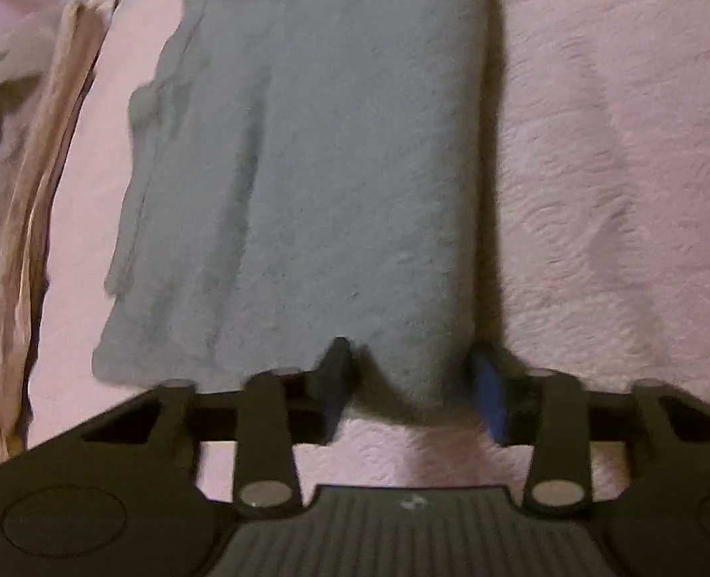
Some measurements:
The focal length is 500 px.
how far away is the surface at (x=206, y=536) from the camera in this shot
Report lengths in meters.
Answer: 0.057 meters
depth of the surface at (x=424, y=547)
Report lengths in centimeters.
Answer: 5.6 centimeters
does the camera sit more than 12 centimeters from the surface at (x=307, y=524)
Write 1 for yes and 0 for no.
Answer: 0
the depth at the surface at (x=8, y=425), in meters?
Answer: 0.449 meters
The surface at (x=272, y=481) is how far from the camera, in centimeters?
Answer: 7.0 centimeters
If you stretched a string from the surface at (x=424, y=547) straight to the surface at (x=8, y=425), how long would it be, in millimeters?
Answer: 578 millimeters
